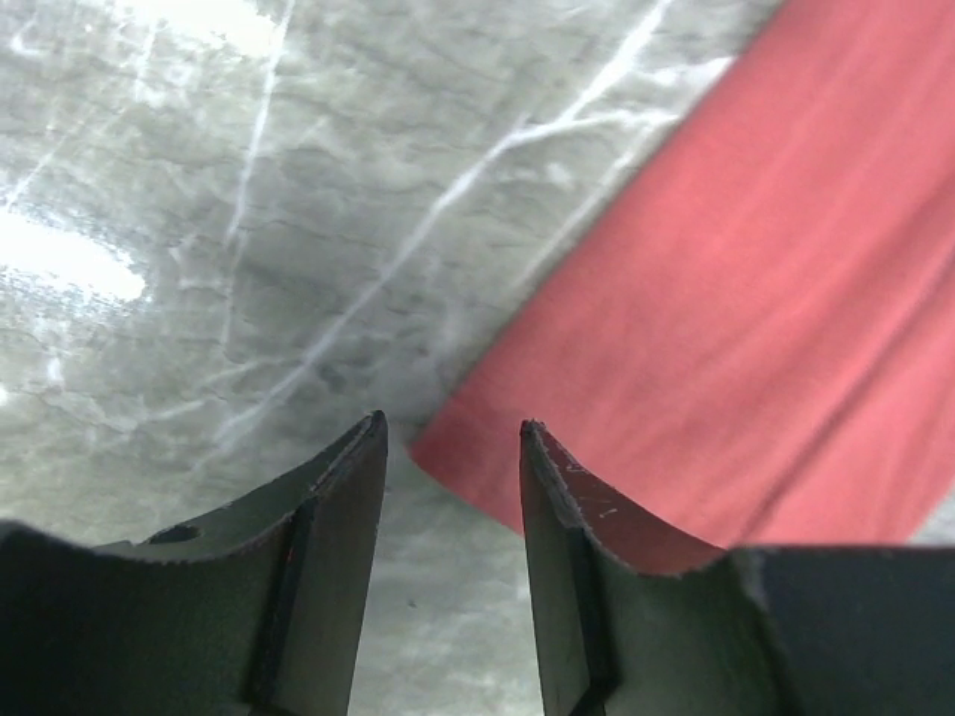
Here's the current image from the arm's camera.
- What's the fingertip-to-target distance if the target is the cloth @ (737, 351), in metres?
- 0.104 metres
